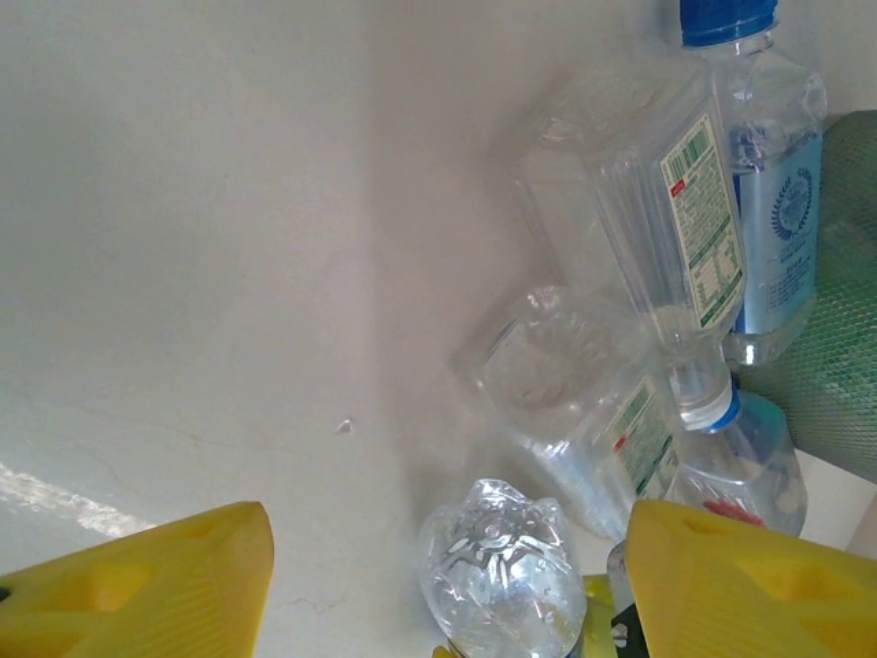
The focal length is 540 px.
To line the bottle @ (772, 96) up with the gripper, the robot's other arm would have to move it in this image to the left.
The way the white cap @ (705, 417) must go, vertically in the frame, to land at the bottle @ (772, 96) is up.
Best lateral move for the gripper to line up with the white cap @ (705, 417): right.
